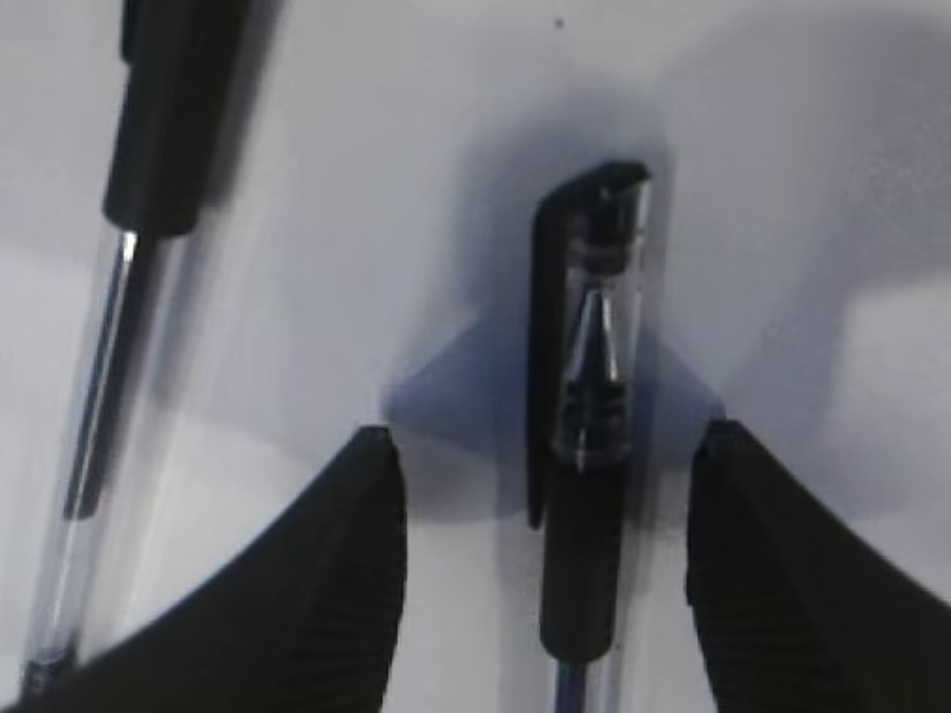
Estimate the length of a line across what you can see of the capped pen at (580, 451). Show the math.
Physical size ~ 1.3 cm
Edges: (526, 447), (629, 455)
Size in pixels = sqrt((629 - 526)**2 + (455 - 447)**2) = 103 px
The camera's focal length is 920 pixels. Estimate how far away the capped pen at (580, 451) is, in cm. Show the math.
Distance from the camera = focal length * physical size / size in pixels = 920 * 1.3 / 103 = 11.6 cm
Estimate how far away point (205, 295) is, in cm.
11.6
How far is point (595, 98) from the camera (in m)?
0.104
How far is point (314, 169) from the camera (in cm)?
10.9
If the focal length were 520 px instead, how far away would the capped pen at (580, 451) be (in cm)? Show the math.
Distance from the camera = focal length * physical size / size in pixels = 520 * 1.3 / 103 = 6.6 cm
